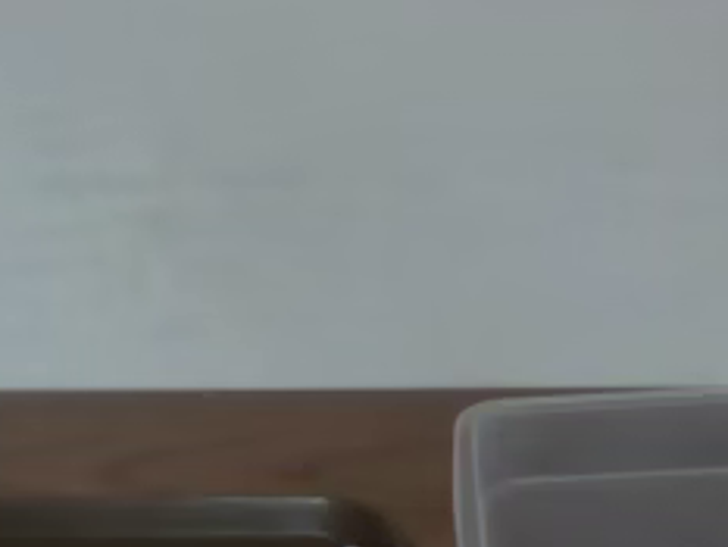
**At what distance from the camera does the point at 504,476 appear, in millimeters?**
It's roughly 380 millimeters from the lens.

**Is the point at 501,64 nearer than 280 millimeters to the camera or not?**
Nope.

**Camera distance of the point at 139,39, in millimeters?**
599 millimeters or so.

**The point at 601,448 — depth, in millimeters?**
Its depth is about 383 millimeters.

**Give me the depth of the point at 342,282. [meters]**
Maybe 0.623 meters.

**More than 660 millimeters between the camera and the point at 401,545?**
Nope.

